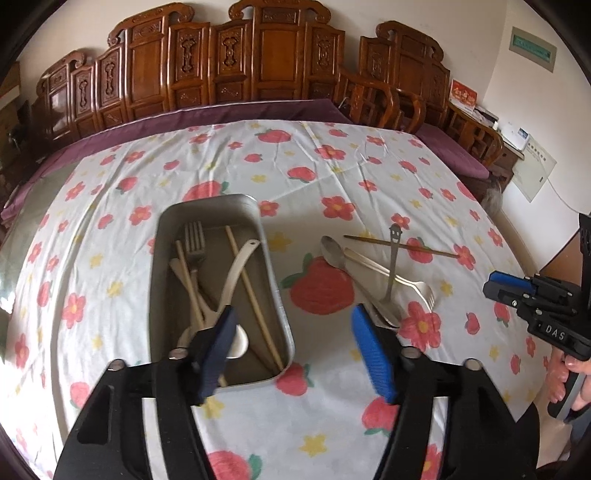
Q: How distant is the surface at (163, 319) from the metal spoon near (331, 251) in centimetres? Digits only.
A: 21.5
Q: Depth of the purple cushion near (259, 107) minus depth of the metal spoon near (331, 251) in centimetres? Digits only.
A: 59.9
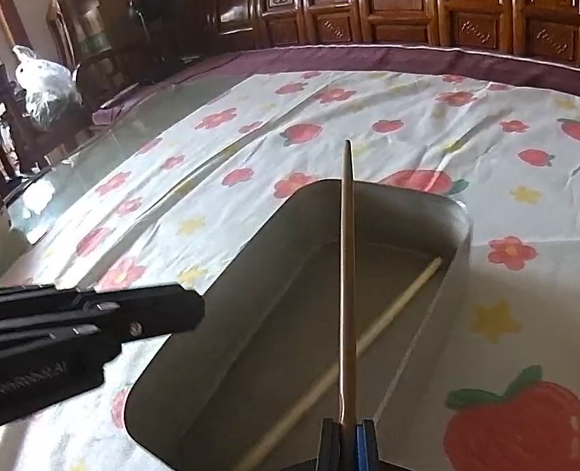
Q: How distant is the pale chopstick near (350, 358) from the grey metal tray near (186, 361) in centimetres? Digits only.
A: 12.8
Q: Depth of the surface at (109, 10) minus depth of the pale chopstick near (350, 358) in centimetres? Digits only.
A: 143.9
